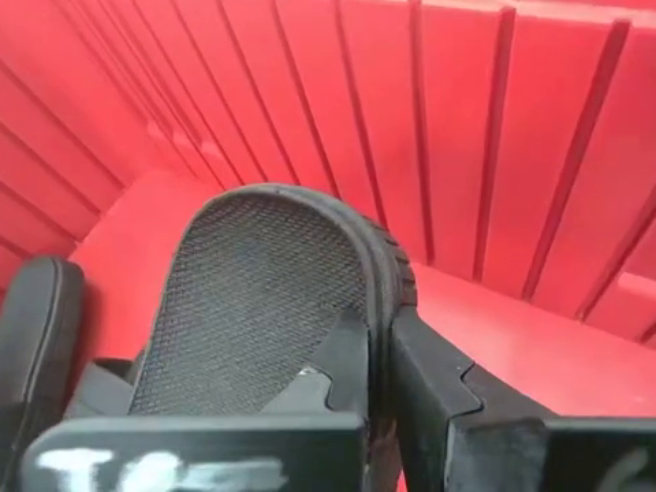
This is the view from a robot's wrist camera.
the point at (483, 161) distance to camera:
19.7cm.
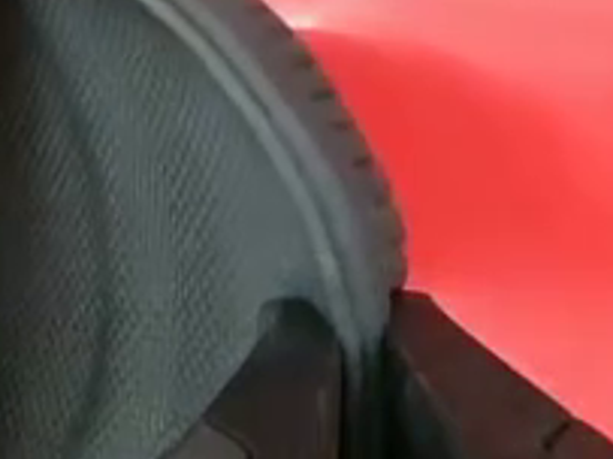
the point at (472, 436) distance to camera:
7.3cm.
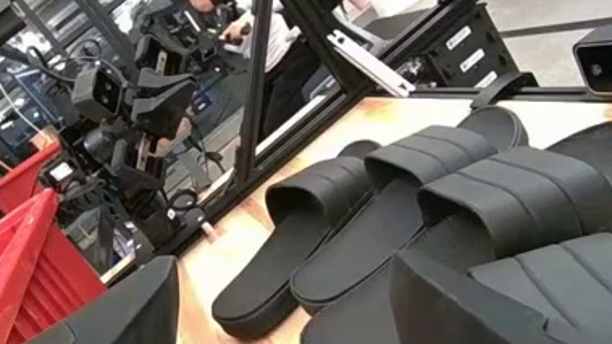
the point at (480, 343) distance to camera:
7.7cm.
